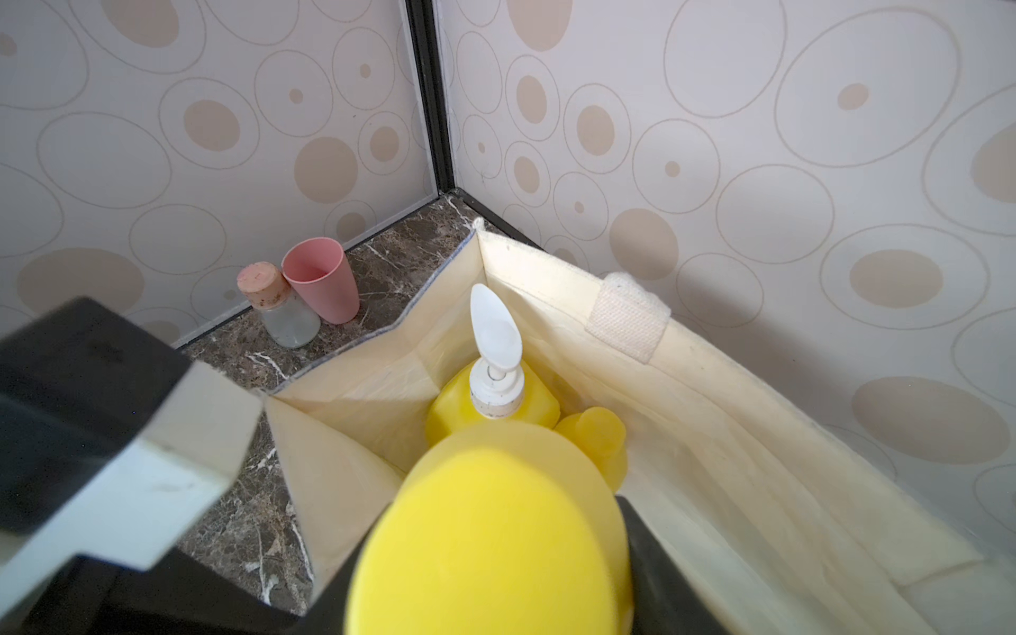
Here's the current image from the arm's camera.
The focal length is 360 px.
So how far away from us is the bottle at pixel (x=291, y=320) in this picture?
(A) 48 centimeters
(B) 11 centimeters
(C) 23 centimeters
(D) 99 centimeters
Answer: (A) 48 centimeters
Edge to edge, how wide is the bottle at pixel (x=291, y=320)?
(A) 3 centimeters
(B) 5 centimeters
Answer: (B) 5 centimeters
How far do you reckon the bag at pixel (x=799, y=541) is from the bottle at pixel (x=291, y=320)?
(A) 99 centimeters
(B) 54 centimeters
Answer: (B) 54 centimeters
